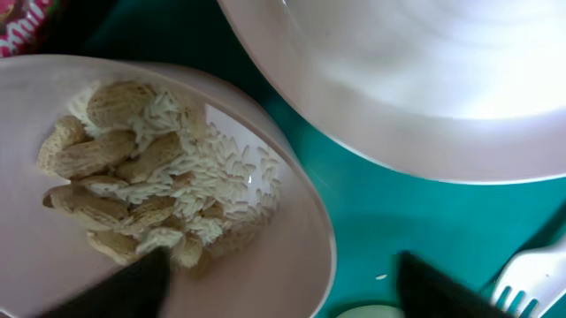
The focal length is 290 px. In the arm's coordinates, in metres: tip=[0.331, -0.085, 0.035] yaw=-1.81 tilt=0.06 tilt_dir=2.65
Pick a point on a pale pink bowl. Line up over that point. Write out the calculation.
Pale pink bowl: at (292, 220)
Spot straight below the gripper: (282, 208)
Error right in the image ≈ 0.005 m
Error up in the image ≈ -0.002 m
Image right, in the arm's axes = (cos(yaw), sin(yaw)) = (cos(-1.81), sin(-1.81)) = (-0.237, -0.972)
Image up, in the arm's axes = (-sin(yaw), cos(yaw)) = (0.972, -0.237)
Move = error right · image right + error up · image up = 0.005 · (-0.237, -0.972) + (-0.002) · (0.972, -0.237) = (-0.003, -0.004) m
Target = tip + move = (0.331, -0.085) + (-0.003, -0.004) = (0.328, -0.089) m
Length of the move = √((-0.003)² + (-0.004)²) = 0.005 m
Lined up to begin with (within 0.02 m)? 0.005 < 0.02, so yes
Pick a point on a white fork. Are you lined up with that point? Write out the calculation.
White fork: at (531, 270)
Spot straight below the gripper: (282, 208)
Error right in the image ≈ 0.127 m
Error up in the image ≈ -0.043 m
Image right, in the arm's axes = (cos(yaw), sin(yaw)) = (cos(-1.81), sin(-1.81)) = (-0.237, -0.972)
Image up, in the arm's axes = (-sin(yaw), cos(yaw)) = (0.972, -0.237)
Move = error right · image right + error up · image up = 0.127 · (-0.237, -0.972) + (-0.043) · (0.972, -0.237) = (-0.072, -0.113) m
Target = tip + move = (0.331, -0.085) + (-0.072, -0.113) = (0.259, -0.198) m
Length of the move = √((-0.072)² + (-0.113)²) = 0.134 m
Lined up (within 0.02 m)? 0.134 ≥ 0.02, so no
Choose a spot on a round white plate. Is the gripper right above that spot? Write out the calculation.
Round white plate: at (416, 79)
Spot straight below the gripper: (282, 208)
Error right in the image ≈ 0.045 m
Error up in the image ≈ 0.052 m
Image right, in the arm's axes = (cos(yaw), sin(yaw)) = (cos(-1.81), sin(-1.81)) = (-0.237, -0.972)
Image up, in the arm's axes = (-sin(yaw), cos(yaw)) = (0.972, -0.237)
Move = error right · image right + error up · image up = 0.045 · (-0.237, -0.972) + 0.052 · (0.972, -0.237) = (0.040, -0.056) m
Target = tip + move = (0.331, -0.085) + (0.040, -0.056) = (0.371, -0.141) m
Length of the move = √(0.040² + (-0.056)²) = 0.069 m
Lined up (within 0.02 m)? 0.069 ≥ 0.02, so no
